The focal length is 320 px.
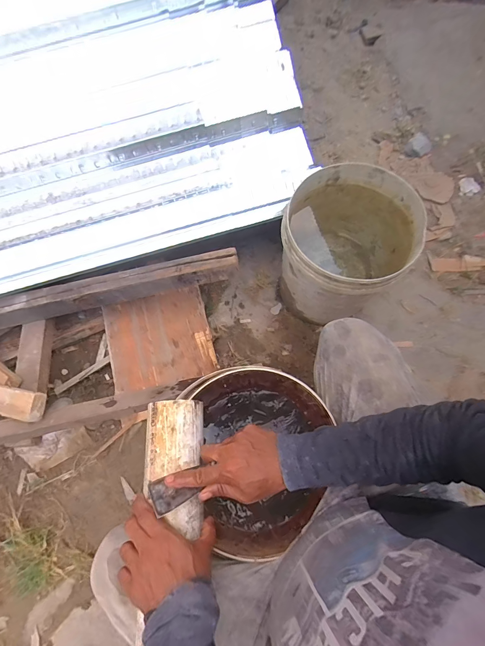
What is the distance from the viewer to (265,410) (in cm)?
71.2

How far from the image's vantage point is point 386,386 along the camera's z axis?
56.0cm

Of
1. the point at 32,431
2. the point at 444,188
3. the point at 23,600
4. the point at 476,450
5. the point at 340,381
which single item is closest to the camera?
the point at 476,450

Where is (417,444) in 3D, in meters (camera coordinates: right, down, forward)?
(0.213, 0.148, 0.389)

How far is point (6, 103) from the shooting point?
0.871 metres

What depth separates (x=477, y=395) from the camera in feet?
3.043

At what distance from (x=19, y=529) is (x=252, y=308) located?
852 millimetres

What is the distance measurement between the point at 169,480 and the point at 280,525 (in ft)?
0.964

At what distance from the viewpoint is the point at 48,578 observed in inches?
29.83

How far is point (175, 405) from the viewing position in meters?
0.486

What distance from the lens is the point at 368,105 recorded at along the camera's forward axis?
128.0 centimetres

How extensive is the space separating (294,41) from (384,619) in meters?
1.864

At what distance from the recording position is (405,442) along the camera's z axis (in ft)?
1.291

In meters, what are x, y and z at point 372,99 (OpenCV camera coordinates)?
(0.523, -0.901, 1.284)

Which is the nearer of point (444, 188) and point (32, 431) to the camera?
point (32, 431)

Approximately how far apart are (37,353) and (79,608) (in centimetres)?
61.3

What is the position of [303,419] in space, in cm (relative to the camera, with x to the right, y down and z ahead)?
(13.1, 20.6, 67.8)

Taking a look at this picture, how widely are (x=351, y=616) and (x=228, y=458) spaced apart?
0.652ft

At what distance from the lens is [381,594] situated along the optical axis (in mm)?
294

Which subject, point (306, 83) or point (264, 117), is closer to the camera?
point (264, 117)

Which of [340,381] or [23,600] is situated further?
[23,600]

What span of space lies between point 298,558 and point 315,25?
195.5 cm

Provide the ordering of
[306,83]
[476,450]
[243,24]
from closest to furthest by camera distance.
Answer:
[476,450]
[243,24]
[306,83]
